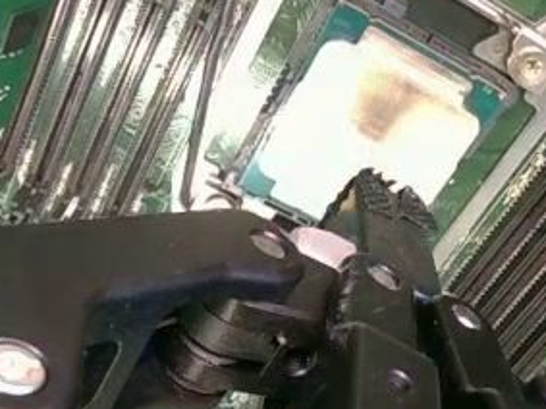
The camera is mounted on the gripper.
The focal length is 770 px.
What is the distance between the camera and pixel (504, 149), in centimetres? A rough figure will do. About 19 cm.
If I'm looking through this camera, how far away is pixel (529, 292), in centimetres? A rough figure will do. About 21 cm.
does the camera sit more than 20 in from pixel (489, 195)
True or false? False.
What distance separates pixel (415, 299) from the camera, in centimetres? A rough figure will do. About 13 cm.
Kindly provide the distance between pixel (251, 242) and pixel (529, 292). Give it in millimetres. About 123 mm.
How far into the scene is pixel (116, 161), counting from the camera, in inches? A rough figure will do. About 8 in.
